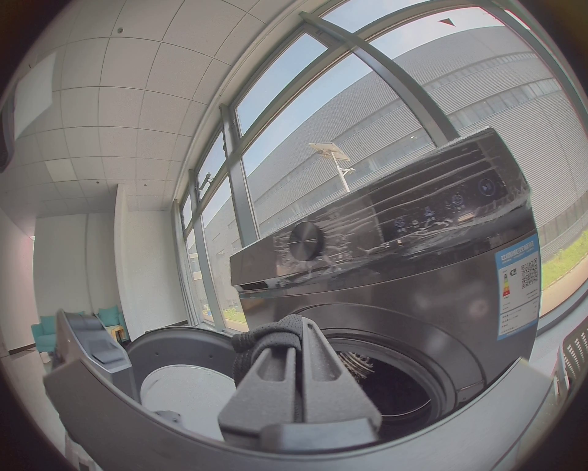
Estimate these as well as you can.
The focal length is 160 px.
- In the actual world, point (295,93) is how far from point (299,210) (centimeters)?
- 99.7 cm
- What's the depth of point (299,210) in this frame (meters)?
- 1.104 m
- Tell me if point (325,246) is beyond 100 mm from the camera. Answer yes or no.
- yes
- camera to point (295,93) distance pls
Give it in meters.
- 1.043 m
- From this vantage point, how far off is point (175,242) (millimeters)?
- 3057 mm
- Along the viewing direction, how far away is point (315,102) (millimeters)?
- 963 mm
